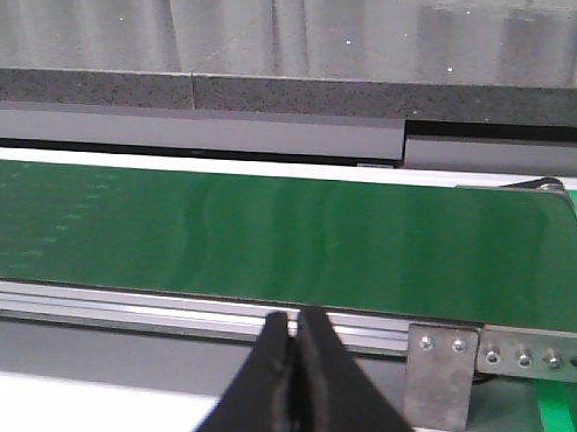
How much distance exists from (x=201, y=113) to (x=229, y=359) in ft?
1.07

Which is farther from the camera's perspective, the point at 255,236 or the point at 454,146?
the point at 454,146

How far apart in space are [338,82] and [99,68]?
252 millimetres

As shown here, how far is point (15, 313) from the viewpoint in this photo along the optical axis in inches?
13.47

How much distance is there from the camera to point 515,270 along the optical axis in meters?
0.33

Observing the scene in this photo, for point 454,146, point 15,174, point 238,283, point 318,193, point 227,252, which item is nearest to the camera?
point 238,283

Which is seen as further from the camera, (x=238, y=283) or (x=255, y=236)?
(x=255, y=236)

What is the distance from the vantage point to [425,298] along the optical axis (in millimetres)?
306

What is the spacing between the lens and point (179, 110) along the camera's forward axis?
2.030ft

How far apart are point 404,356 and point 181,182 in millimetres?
210

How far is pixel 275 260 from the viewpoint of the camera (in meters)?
0.34

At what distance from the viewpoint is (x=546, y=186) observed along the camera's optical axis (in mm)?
416

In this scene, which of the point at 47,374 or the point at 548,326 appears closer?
the point at 548,326

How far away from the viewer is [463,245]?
35.1cm

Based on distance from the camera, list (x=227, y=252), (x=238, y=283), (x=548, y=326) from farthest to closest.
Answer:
1. (x=227, y=252)
2. (x=238, y=283)
3. (x=548, y=326)

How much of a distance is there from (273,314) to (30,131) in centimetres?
63.4

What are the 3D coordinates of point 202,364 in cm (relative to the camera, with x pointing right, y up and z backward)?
(-5.4, -9.3, -36.3)

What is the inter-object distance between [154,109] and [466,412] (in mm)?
451

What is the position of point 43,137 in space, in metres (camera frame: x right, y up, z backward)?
(-0.280, 0.091, -0.662)

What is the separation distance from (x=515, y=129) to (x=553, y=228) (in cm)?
24.4

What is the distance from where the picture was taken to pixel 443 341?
0.29 m

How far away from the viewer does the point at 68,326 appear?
1.220ft

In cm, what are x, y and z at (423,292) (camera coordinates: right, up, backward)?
(7.2, -4.1, -31.1)
